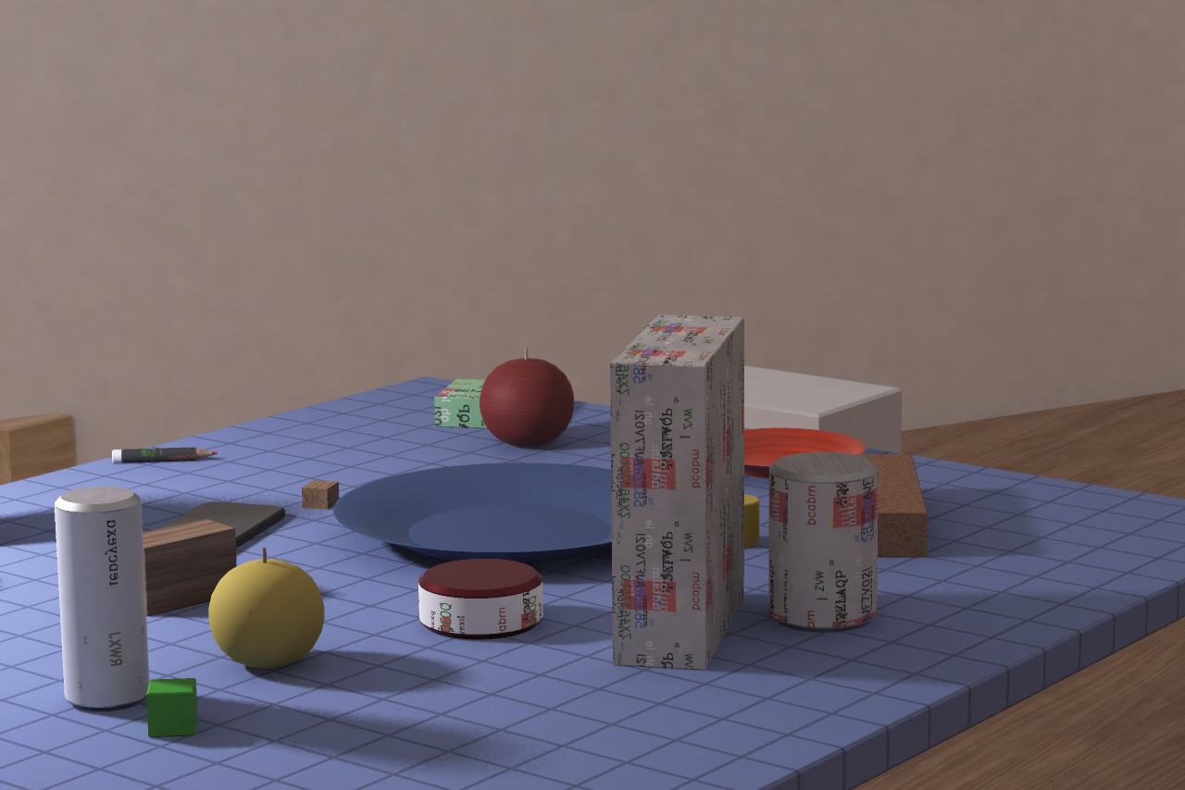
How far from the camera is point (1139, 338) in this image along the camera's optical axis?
571.9 cm

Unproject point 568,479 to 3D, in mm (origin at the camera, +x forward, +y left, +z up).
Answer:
(2230, 19, -68)

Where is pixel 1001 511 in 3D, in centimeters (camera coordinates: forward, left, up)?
(218.7, -32.2, -9.2)

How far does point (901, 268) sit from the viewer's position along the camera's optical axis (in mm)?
5387

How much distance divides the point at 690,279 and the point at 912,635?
3.30 metres

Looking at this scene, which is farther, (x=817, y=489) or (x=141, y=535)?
(x=817, y=489)

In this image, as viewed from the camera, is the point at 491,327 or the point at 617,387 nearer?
the point at 617,387

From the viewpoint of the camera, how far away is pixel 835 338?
534.0cm

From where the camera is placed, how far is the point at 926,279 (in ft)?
17.79

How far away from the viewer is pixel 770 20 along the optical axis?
5.13m

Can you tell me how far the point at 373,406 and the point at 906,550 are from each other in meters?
0.69

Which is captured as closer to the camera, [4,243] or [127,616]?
[127,616]

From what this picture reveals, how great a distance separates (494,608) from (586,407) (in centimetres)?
71.4

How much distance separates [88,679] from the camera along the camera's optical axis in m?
1.73

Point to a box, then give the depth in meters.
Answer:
[677,490], 1.780 meters

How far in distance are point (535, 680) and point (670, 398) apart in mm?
202

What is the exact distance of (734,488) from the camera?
190.0cm

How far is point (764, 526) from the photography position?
2148 millimetres
